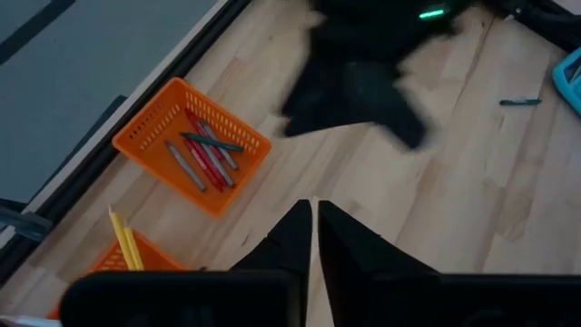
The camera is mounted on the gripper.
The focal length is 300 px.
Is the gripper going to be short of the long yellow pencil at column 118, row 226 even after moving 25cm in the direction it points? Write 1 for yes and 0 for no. 0
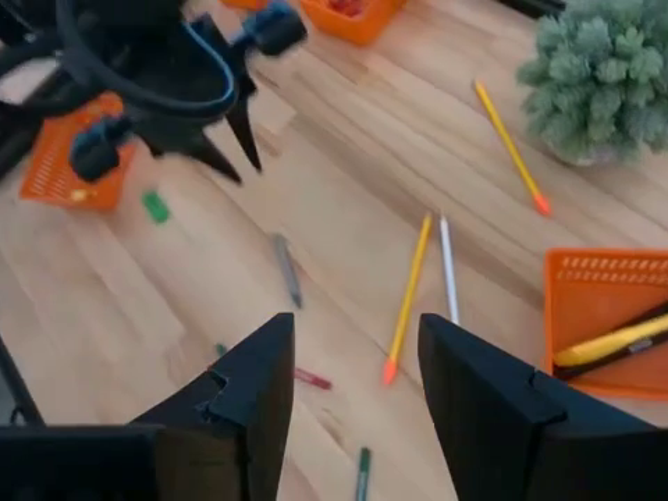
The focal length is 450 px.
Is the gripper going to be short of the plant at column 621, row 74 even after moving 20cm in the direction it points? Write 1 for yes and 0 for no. 1
